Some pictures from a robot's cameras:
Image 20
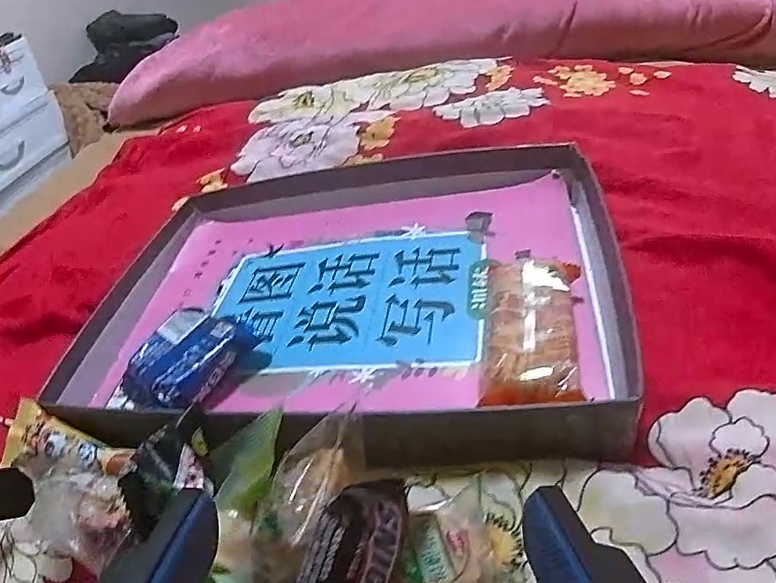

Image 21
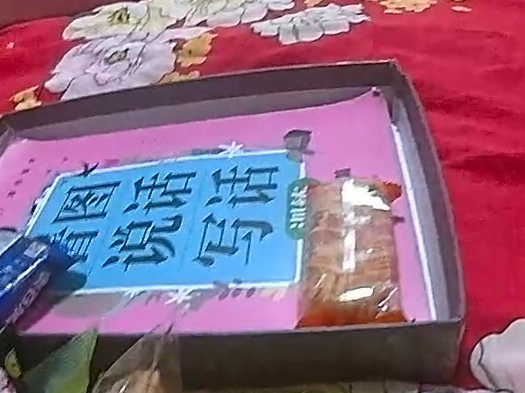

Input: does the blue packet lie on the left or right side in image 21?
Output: left
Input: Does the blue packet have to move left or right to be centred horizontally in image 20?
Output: right
